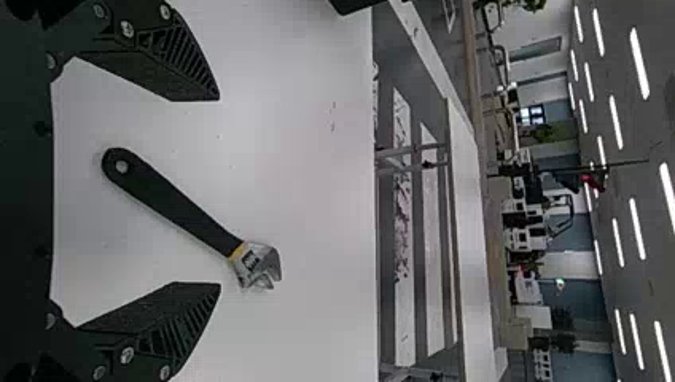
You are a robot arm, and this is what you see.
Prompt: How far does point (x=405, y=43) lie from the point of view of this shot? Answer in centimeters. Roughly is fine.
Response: around 347 cm

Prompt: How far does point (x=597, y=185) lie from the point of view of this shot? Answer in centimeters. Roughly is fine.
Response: around 576 cm

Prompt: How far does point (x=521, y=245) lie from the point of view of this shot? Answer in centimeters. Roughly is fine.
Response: around 855 cm

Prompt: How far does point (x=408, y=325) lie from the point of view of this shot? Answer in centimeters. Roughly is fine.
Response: around 269 cm

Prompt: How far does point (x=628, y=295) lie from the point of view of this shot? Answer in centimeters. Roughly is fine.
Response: around 837 cm

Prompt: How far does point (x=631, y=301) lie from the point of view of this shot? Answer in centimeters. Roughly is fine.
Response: around 822 cm

